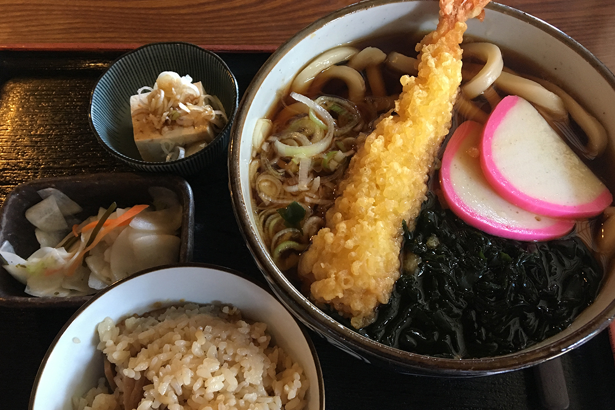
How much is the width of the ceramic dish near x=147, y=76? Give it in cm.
8.2 cm wide.
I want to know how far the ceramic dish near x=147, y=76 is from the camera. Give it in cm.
It's about 29.6 cm away.
